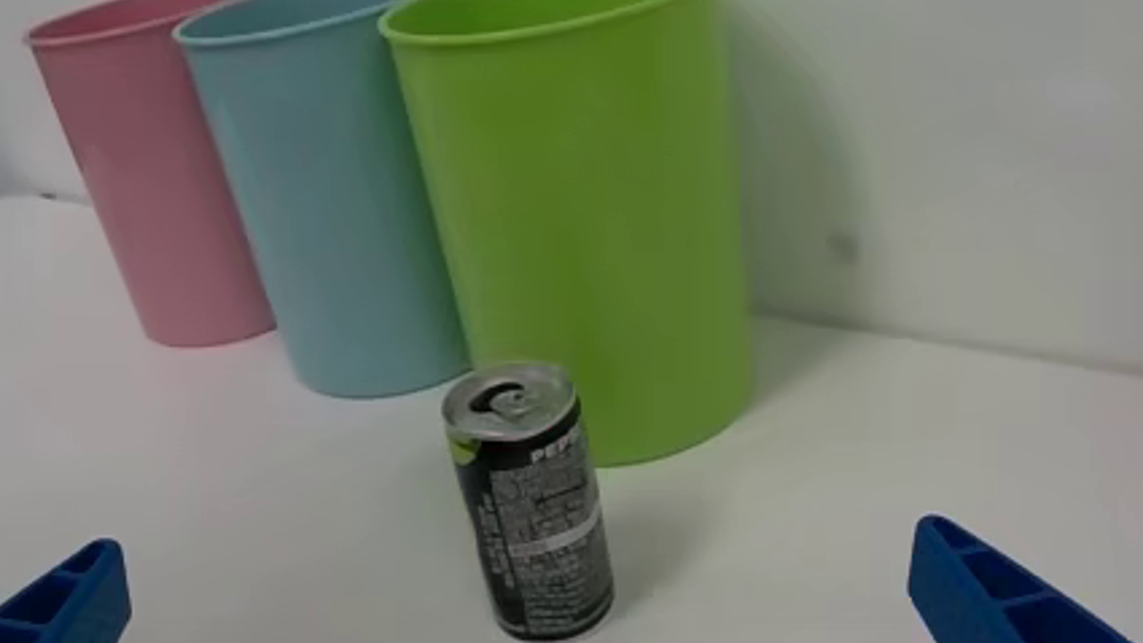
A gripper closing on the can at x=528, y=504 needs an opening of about 50 millimetres.
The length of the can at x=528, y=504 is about 110 millimetres.
